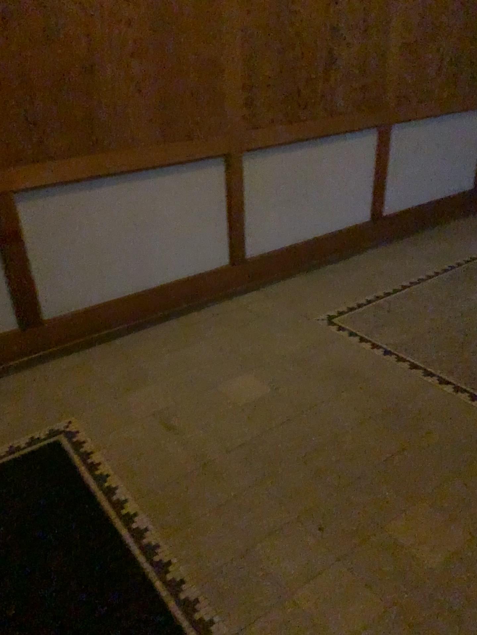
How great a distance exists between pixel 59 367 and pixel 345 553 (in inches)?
65.8

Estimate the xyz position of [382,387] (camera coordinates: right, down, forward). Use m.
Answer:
(0.67, 0.35, 2.45)

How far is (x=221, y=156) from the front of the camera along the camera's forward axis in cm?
294

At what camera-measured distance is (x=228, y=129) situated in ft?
9.48

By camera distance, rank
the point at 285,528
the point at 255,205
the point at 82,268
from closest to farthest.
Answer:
1. the point at 285,528
2. the point at 82,268
3. the point at 255,205

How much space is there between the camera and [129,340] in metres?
2.90

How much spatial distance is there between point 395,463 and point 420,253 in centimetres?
222

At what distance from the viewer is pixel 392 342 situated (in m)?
2.79

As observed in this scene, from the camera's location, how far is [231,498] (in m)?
1.89

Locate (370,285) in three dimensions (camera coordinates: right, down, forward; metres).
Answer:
(0.85, -0.16, 3.42)

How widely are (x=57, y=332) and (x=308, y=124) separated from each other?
6.21ft

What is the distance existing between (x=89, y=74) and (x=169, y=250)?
990 millimetres

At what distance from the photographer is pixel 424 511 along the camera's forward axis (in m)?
1.81

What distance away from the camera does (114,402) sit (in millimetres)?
2406

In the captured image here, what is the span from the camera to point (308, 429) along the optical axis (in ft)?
7.23

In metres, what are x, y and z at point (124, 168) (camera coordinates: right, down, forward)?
(-0.56, -0.70, 2.63)

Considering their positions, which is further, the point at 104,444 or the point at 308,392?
the point at 308,392

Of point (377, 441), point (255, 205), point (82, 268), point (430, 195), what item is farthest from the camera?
point (430, 195)

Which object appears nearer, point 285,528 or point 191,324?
point 285,528

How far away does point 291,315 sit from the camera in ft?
10.2

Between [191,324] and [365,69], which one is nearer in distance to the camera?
[191,324]

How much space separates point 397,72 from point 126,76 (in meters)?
1.92

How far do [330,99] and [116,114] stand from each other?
4.58 feet
